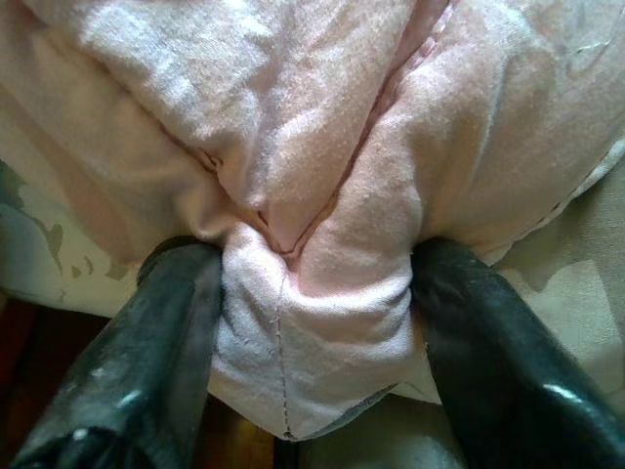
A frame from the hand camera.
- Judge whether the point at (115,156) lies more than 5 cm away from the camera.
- Yes
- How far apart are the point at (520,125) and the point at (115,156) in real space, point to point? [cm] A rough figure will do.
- Just about 8 cm.
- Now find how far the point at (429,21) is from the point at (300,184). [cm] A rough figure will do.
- It's about 4 cm.
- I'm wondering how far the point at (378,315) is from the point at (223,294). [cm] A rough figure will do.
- The distance is about 4 cm.
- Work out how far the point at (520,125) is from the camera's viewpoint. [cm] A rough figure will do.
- 8 cm or so.
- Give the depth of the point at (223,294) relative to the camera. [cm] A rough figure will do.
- About 9 cm.
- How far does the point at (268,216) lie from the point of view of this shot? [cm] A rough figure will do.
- Roughly 8 cm from the viewpoint.
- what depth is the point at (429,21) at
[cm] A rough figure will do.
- Around 7 cm.
